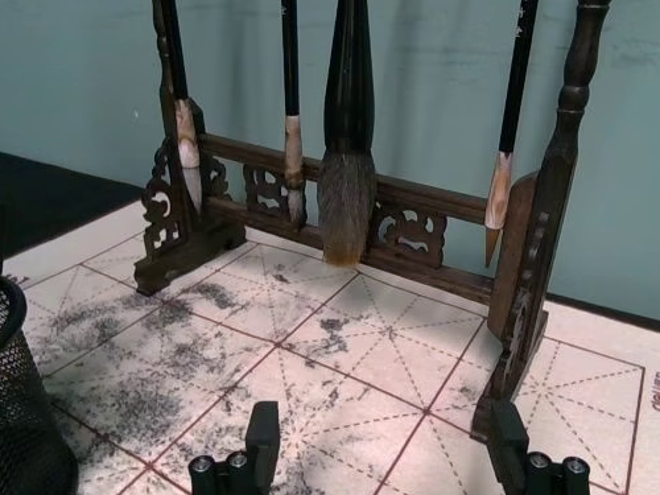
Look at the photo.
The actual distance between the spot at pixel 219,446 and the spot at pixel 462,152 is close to 0.256 m.
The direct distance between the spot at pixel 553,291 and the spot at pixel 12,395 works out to 0.335 m.
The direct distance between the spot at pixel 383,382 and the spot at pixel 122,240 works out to 0.271 m.
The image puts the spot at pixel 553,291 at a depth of 0.375 m.
